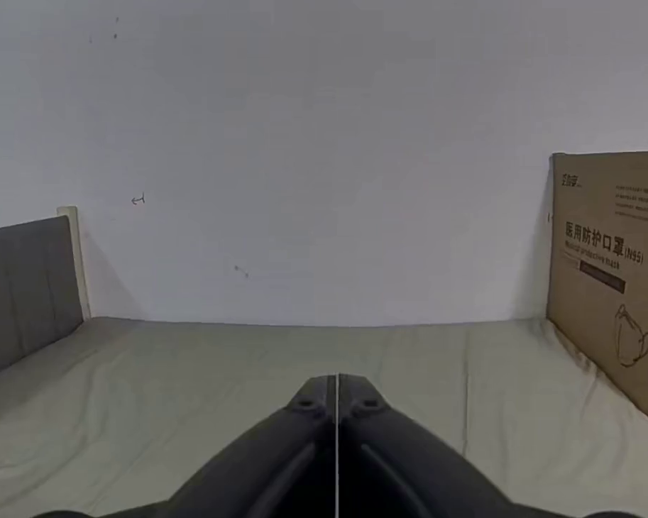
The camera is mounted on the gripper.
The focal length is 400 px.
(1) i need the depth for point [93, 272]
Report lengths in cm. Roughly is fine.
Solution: 125 cm
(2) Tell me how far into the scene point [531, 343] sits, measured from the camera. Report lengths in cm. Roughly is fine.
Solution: 96 cm
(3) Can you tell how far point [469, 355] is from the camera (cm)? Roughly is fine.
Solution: 94 cm
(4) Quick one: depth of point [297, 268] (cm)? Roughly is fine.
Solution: 117 cm
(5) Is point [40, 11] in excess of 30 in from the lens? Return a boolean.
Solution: true
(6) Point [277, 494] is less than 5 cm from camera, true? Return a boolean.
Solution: false
